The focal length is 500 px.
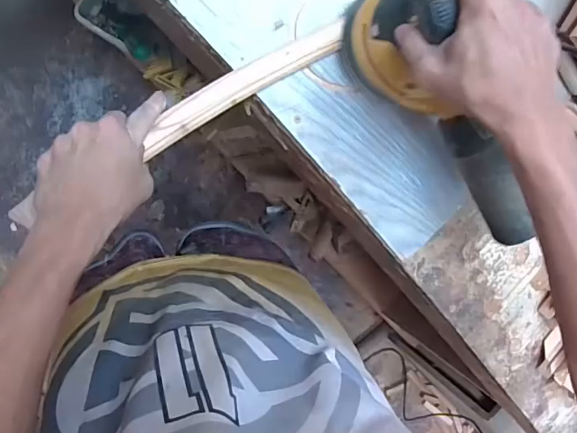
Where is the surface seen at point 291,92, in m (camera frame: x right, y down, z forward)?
(0.000, -0.112, 0.443)

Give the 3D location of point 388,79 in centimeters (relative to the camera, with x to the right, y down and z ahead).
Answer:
(7.9, -11.8, 40.6)

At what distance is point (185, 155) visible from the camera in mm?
1232

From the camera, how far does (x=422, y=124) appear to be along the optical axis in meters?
0.483

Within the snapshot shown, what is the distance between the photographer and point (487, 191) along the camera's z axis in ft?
1.386

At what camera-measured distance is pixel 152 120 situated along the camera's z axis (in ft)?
1.285

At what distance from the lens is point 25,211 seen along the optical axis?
1.191ft

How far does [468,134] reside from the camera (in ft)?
1.321

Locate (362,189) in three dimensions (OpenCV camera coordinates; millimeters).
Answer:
(70, -26, 480)

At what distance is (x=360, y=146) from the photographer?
473 mm

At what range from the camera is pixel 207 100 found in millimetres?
407

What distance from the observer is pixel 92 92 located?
1134 mm
